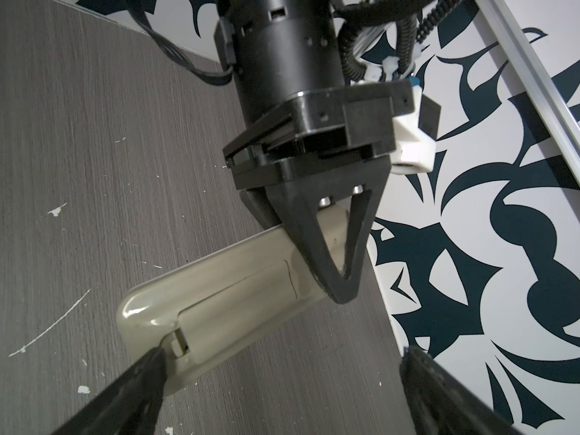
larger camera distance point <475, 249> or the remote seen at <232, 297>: point <475, 249>
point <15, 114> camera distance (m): 0.296
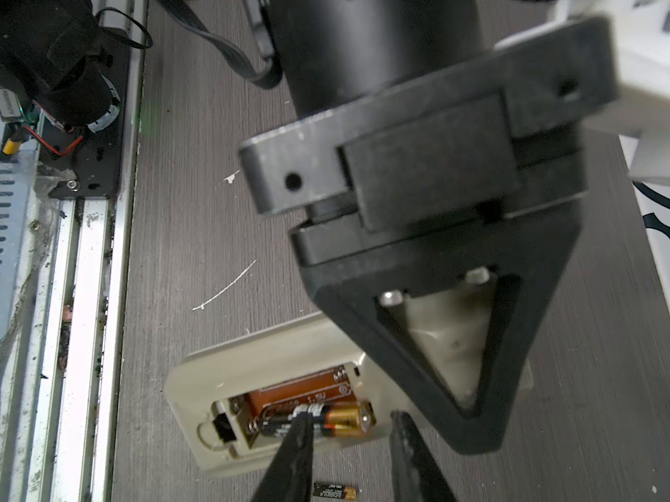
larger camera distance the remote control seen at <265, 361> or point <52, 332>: point <52, 332>
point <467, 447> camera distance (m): 0.100
